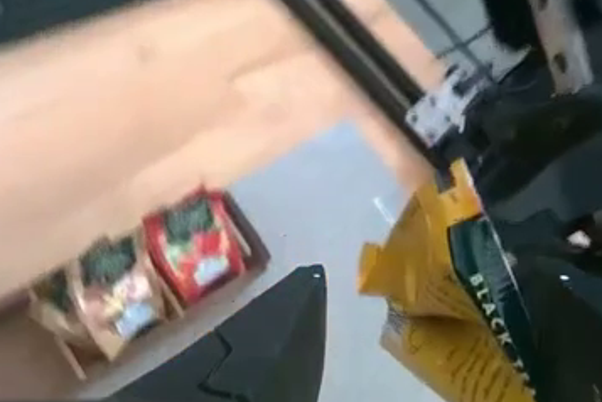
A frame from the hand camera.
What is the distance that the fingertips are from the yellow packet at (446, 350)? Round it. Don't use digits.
two centimetres
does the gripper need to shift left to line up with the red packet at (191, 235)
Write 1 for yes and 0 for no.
1
